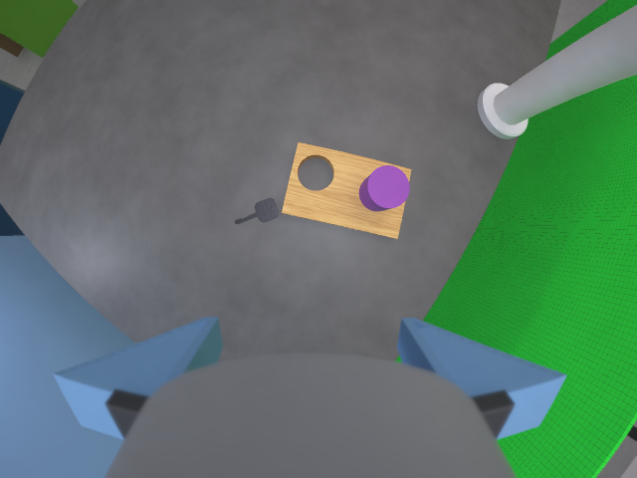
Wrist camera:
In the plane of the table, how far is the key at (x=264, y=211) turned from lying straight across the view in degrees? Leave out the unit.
21
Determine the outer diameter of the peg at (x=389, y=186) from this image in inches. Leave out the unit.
2
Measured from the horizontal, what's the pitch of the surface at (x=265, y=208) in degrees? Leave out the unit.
0
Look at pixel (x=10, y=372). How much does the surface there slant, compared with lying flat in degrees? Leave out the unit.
90
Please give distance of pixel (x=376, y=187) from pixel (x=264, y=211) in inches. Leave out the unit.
6
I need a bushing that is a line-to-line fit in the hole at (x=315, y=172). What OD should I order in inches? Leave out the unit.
2
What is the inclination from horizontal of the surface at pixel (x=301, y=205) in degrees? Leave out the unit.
0
